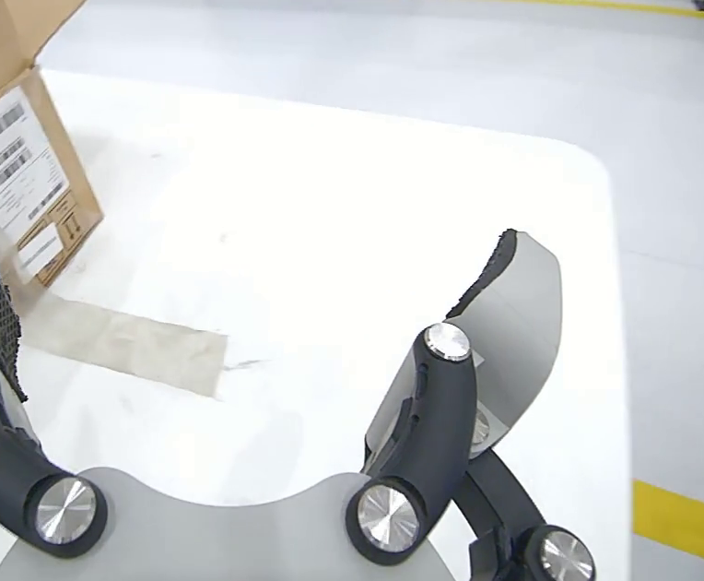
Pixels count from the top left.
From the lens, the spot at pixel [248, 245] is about 0.38 metres away.
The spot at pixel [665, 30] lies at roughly 2.06 metres from the camera.
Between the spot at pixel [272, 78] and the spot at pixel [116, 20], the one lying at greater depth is the spot at pixel [116, 20].
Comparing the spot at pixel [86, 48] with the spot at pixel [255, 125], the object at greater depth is the spot at pixel [86, 48].
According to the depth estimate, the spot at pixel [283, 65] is 1.89 metres from the camera.
